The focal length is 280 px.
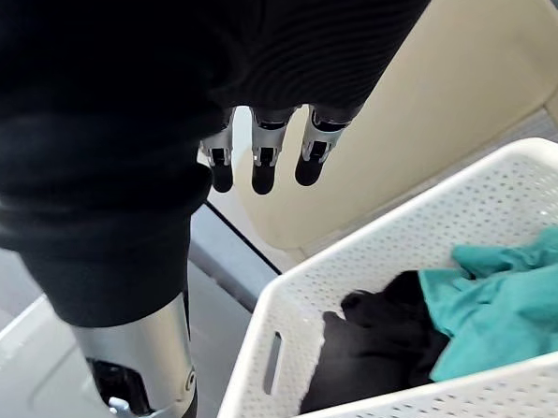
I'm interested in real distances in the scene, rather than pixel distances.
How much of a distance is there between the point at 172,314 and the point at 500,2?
36.2 cm

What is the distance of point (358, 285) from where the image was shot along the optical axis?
14.86 inches

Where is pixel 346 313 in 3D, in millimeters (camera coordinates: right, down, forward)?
(86, 134, 363)

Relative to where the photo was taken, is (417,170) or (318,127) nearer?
(318,127)

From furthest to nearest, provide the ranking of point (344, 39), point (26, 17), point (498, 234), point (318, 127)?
point (498, 234) > point (318, 127) > point (344, 39) > point (26, 17)

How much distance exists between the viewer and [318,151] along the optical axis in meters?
0.146

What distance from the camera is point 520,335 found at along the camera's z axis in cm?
22.1

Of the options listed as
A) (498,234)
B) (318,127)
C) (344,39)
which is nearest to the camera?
(344,39)

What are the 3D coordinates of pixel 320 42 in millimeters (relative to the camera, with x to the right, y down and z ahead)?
(8, -32, 56)

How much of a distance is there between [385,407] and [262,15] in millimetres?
212

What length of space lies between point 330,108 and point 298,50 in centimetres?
2.8

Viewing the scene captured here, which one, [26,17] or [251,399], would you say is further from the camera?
[251,399]

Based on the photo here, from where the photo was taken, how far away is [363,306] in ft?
1.154

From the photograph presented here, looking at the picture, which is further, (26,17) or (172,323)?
(172,323)

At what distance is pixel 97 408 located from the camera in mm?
367

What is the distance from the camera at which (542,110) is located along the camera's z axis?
0.884 ft

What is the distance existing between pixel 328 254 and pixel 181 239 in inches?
13.05

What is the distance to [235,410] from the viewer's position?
0.961 ft

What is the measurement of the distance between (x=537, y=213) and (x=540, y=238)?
0.025 meters

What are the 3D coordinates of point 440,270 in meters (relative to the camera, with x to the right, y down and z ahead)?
(0.179, 0.069, 0.324)

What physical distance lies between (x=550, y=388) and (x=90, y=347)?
0.684ft

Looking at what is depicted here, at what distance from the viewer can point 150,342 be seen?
0.212ft

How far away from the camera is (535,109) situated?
27.2cm
